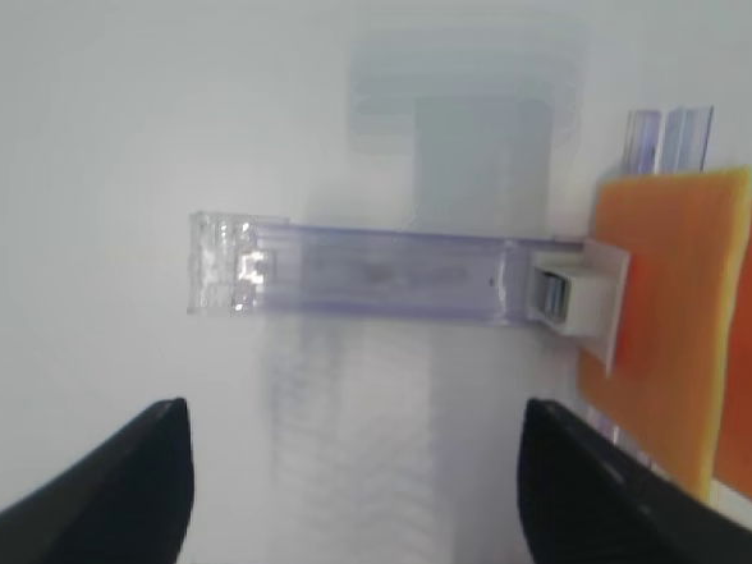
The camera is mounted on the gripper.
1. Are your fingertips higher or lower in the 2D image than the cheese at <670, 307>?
Lower
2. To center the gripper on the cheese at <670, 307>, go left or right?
Right
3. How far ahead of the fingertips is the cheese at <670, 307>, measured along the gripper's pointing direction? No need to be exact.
0.06 metres
